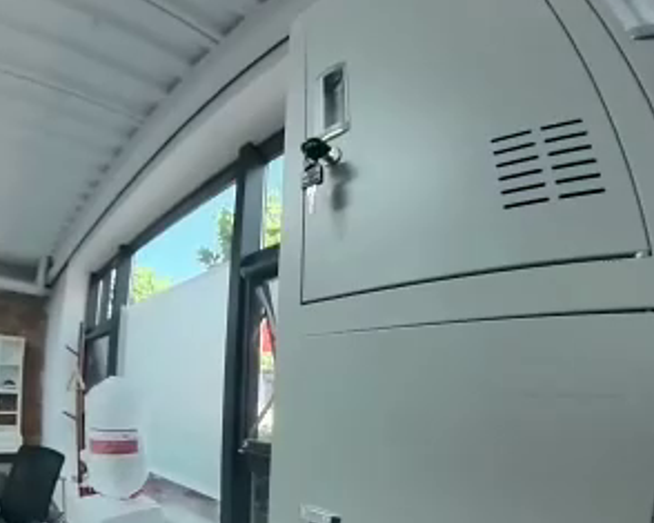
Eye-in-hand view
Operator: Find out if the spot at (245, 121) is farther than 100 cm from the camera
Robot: yes
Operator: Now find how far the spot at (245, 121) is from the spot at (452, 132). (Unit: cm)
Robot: Approximately 161.3 cm.
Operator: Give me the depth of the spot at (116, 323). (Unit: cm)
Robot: About 259.6 cm from the camera.
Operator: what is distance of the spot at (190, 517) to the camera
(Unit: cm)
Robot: It's about 147.9 cm away.
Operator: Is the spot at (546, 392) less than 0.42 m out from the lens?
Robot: yes
